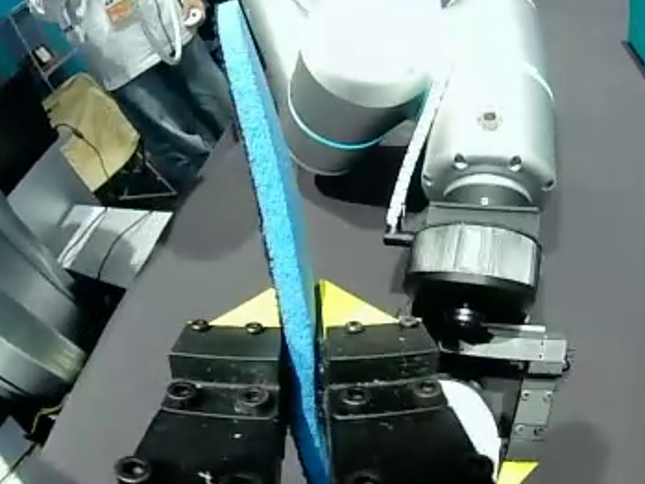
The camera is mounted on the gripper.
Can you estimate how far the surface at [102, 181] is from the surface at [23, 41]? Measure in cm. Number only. 96.6
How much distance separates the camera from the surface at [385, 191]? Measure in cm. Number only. 39.6
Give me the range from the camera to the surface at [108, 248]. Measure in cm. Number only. 84.3
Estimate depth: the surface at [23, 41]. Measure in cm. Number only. 141.0
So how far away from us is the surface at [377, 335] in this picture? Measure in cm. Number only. 9.3
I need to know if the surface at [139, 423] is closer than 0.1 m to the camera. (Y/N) N
